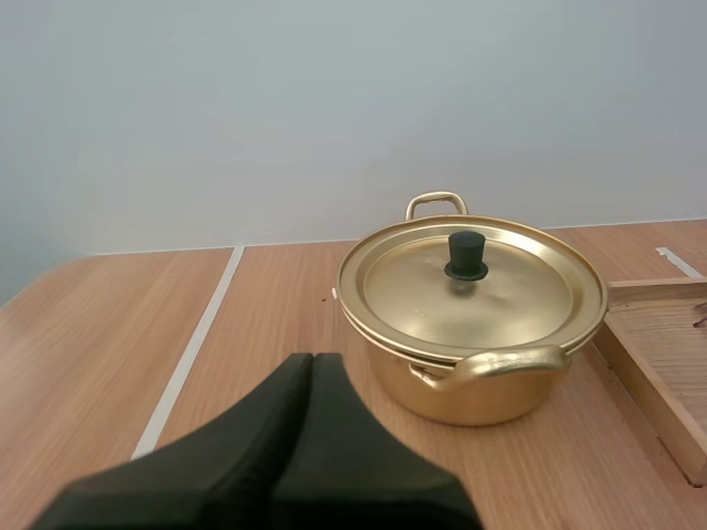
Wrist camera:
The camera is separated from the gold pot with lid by 0.25 m.
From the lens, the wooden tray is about 0.32 m away.
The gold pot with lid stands 0.10 m high.
